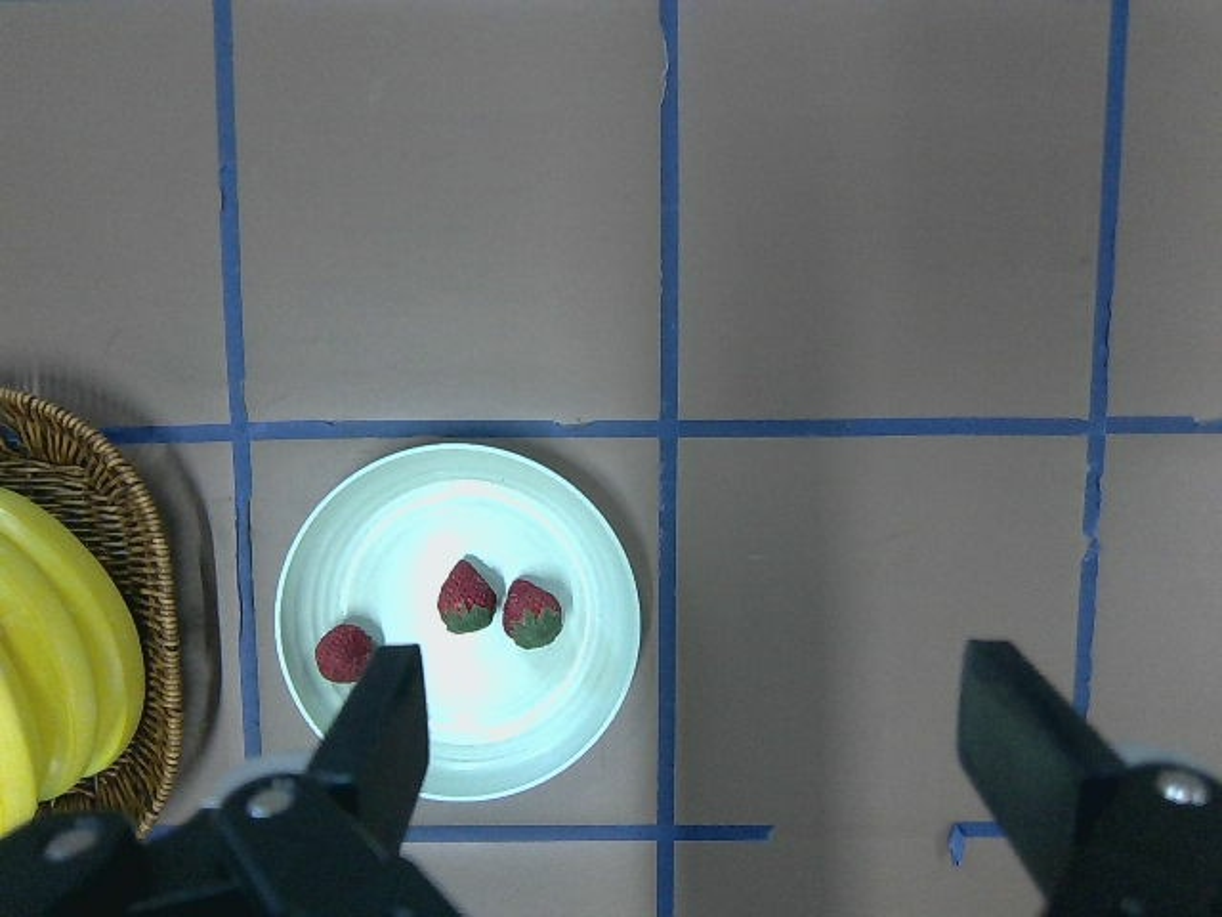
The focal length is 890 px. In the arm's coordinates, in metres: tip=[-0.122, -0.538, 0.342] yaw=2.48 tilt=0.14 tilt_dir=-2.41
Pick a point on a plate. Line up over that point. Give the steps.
Plate: pixel (516, 715)
Where the gripper would land: (646, 480)
Offset right in the image ≈ -0.076 m
Offset up in the image ≈ -0.134 m
Image right, in the arm's axes = (cos(yaw), sin(yaw)) = (cos(2.48), sin(2.48)) = (-0.789, 0.614)
Image up, in the arm's axes = (-sin(yaw), cos(yaw)) = (-0.614, -0.789)
Move = offset right · image right + offset up · image up = -0.076 · (-0.789, 0.614) + (-0.134) · (-0.614, -0.789) = (0.142, 0.059) m
Goal = tip + move = (-0.122, -0.538) + (0.142, 0.059) = (0.020, -0.479) m
Length of the move = √(0.142² + 0.059²) = 0.154 m
Already lined up (within 0.02 m)? 0.154 ≥ 0.02, so no
